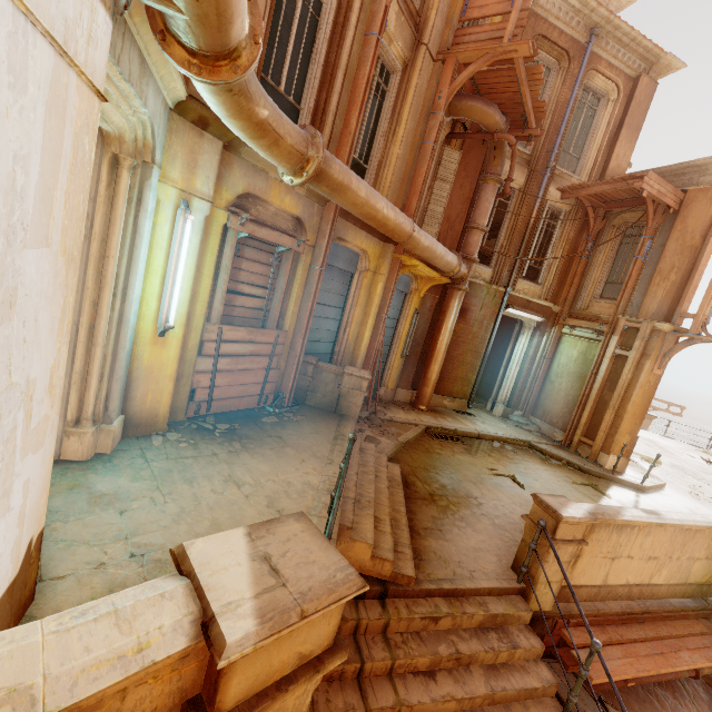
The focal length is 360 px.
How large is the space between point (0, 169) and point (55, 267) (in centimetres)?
59

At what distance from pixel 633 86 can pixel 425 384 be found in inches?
474

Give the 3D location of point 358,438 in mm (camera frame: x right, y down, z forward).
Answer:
(54, 1601, 6875)

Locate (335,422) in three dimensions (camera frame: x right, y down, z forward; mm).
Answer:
(-409, 1314, 7066)

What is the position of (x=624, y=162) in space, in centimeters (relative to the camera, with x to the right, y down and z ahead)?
(920, -661, 1219)

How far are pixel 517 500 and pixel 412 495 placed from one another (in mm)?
2598

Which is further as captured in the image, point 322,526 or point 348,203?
point 348,203

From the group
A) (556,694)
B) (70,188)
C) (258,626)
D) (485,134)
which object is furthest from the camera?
(485,134)

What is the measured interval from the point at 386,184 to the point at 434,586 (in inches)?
300

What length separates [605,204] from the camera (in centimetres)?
1212

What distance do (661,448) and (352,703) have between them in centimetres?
2005

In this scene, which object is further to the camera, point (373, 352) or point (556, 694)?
point (373, 352)

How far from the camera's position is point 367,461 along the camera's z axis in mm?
6355

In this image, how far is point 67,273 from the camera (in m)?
1.90

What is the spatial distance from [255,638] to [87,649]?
1.78 ft

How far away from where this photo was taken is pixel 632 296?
11219mm

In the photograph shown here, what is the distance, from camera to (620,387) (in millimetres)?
10586

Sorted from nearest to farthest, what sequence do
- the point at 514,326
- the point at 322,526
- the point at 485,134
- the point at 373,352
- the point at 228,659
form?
1. the point at 228,659
2. the point at 322,526
3. the point at 373,352
4. the point at 485,134
5. the point at 514,326

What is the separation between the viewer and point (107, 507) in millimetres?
3340

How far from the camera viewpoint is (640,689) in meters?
5.83

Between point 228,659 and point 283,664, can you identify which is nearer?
point 228,659

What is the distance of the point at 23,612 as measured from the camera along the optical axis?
2268 mm

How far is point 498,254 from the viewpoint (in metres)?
12.2
